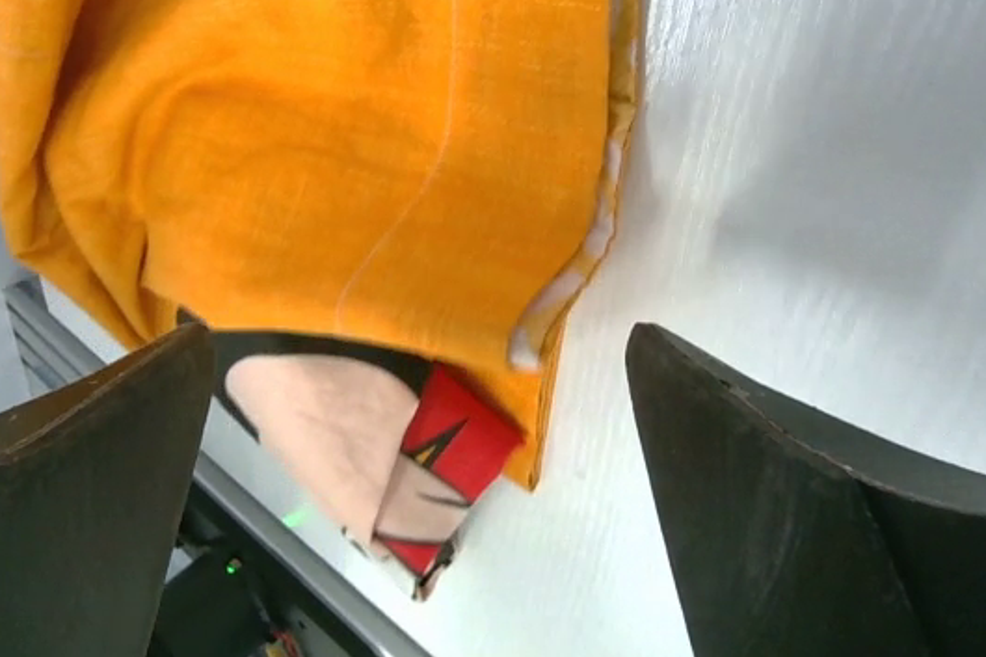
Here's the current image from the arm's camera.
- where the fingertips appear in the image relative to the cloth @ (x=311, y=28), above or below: Below.
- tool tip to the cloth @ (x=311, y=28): 3.9 inches.
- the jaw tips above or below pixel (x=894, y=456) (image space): Above.
